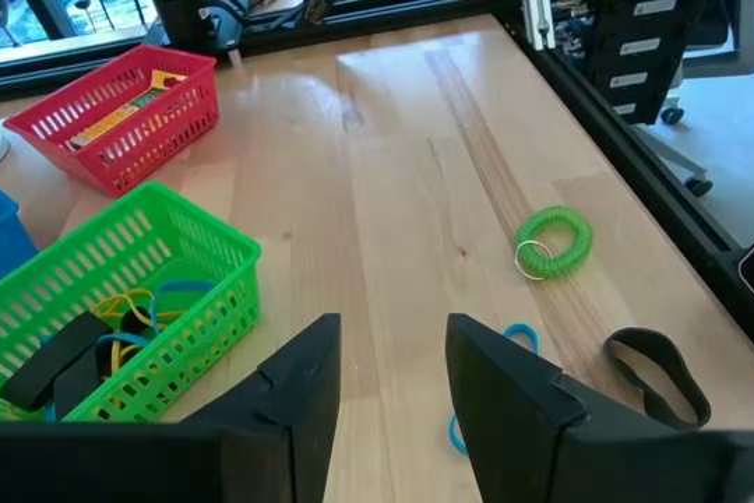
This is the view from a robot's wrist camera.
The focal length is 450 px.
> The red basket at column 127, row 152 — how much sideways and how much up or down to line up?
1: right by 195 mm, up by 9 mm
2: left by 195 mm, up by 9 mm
2
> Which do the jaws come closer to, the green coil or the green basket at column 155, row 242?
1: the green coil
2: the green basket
1
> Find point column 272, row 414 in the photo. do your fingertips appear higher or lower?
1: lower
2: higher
2
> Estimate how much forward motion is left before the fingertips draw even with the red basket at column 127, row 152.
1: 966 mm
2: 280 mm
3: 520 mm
2
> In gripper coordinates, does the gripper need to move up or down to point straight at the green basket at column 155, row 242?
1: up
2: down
2
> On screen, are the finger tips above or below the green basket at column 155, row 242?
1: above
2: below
2
